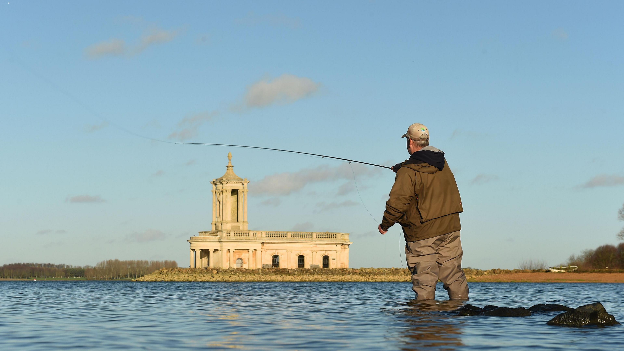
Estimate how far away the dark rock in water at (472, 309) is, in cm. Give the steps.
Opposite edges: (459, 310), (482, 309)
Real span ≈ 31.1 cm
Apparent span = √((482 − 459)² + (310 − 309)²) = 23 px
Focal length ≈ 670 px
Depth = focal length × real span / apparent span = 670 × 31.1 / 23 = 906.0 cm
